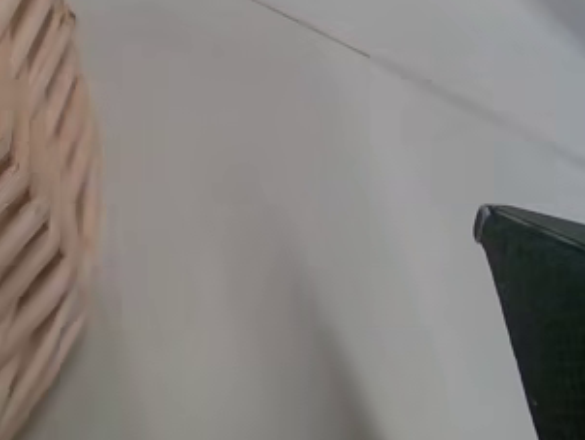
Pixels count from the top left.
Between the surface at column 578, row 95 and the surface at column 299, row 291, the one more in the foreground is the surface at column 299, row 291.
The distance from the camera to the surface at column 10, row 128 is 11.2 cm.
The camera sees the surface at column 86, row 214 at a depth of 15.3 cm.
The surface at column 419, row 80 and the surface at column 229, row 225 differ in depth, and the closer of them is the surface at column 229, row 225.
In camera coordinates, the surface at column 194, row 26 has a depth of 22.6 cm.
